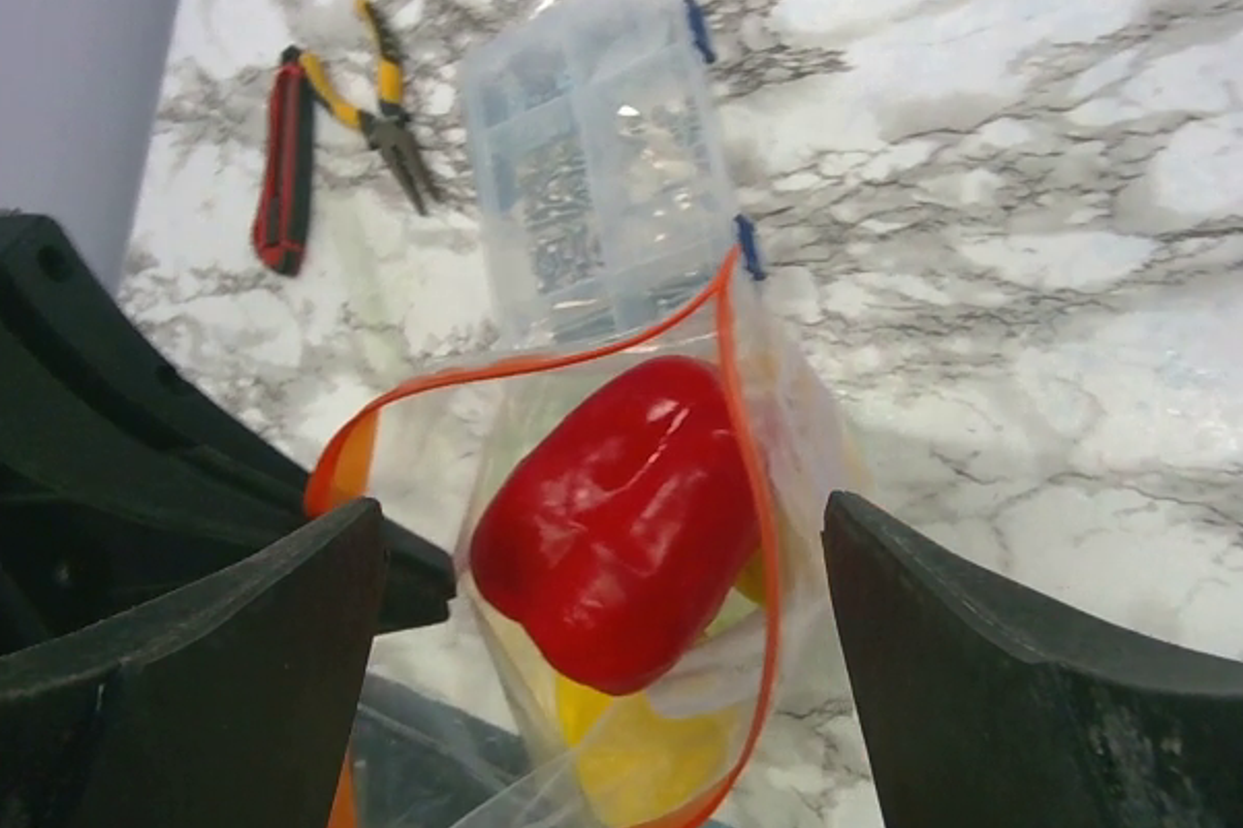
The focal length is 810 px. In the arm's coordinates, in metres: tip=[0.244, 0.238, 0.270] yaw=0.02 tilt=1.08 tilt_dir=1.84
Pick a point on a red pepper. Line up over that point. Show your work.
Red pepper: pixel (614, 539)
Going straight down, the gripper lands at: (716, 520)
Offset right in the picture ≈ -0.023 m
Offset up in the picture ≈ -0.005 m
Picture right, in the arm's axes = (cos(yaw), sin(yaw)) = (cos(0.02), sin(0.02)) = (1.000, 0.020)
Picture up, in the arm's axes = (-sin(yaw), cos(yaw)) = (-0.020, 1.000)
Move = offset right · picture right + offset up · picture up = -0.023 · (1.000, 0.020) + (-0.005) · (-0.020, 1.000) = (-0.023, -0.005) m
New position = tip + move = (0.244, 0.238) + (-0.023, -0.005) = (0.221, 0.233) m
Length of the move = √((-0.023)² + (-0.005)²) = 0.024 m
Lined up before the move (within 0.02 m)? 0.024 ≥ 0.02, so no
